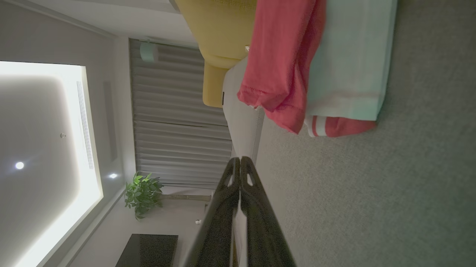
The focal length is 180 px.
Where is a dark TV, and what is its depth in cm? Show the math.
Pixel: (149, 250)
Opposite edges: (123, 250), (174, 250)
Size in the image = 174 - 123 = 51 px
Actual size ≈ 70.7 cm
Depth = focal length × actual size / size in the image = 180 × 70.7 / 51 = 249.5 cm
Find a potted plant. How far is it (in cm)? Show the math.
Pixel: (142, 194)
Opposite edges: (142, 218), (144, 177)
Size in the image = √((144 - 142)² + (218 - 177)²) = 41 px
Actual size ≈ 74.4 cm
Depth = focal length × actual size / size in the image = 180 × 74.4 / 41 = 326.6 cm
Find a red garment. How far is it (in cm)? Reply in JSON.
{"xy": [290, 20], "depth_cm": 14.0}
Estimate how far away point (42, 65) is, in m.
1.928
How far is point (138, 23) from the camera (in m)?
2.096
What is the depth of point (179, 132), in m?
3.909
